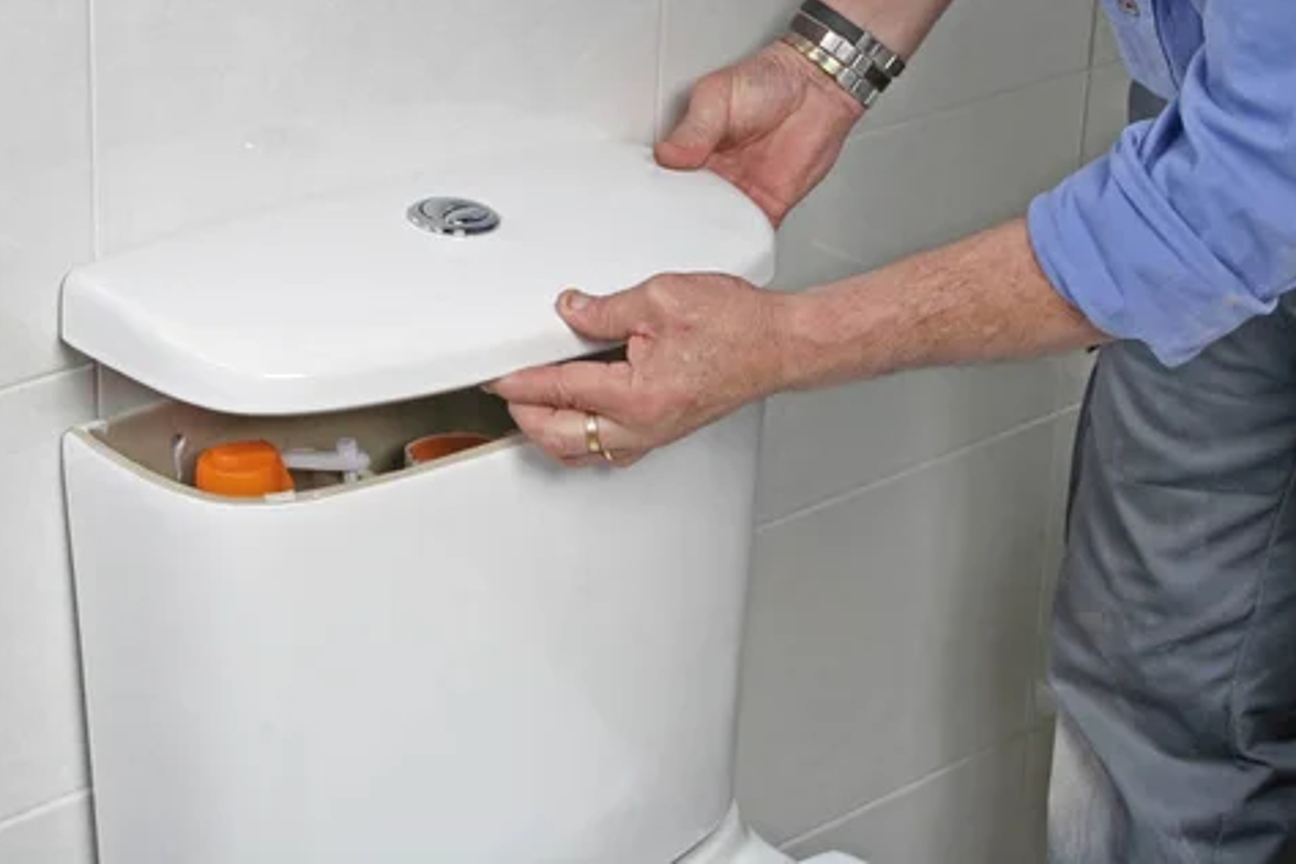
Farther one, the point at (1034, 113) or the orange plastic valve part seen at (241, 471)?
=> the point at (1034, 113)
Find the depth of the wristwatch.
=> 2.34 m
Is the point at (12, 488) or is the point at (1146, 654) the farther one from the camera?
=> the point at (1146, 654)
